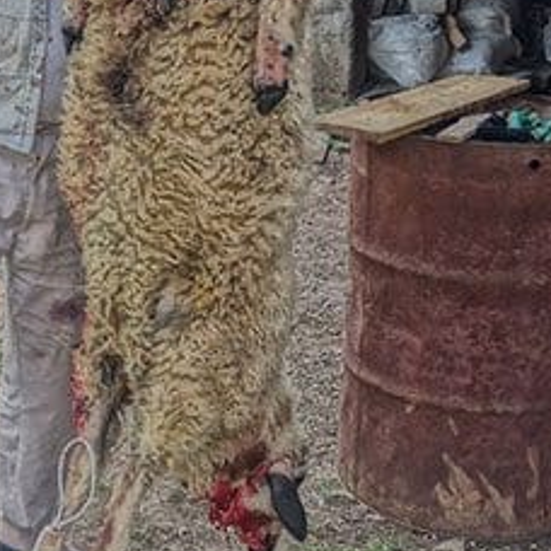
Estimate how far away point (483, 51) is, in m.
7.76
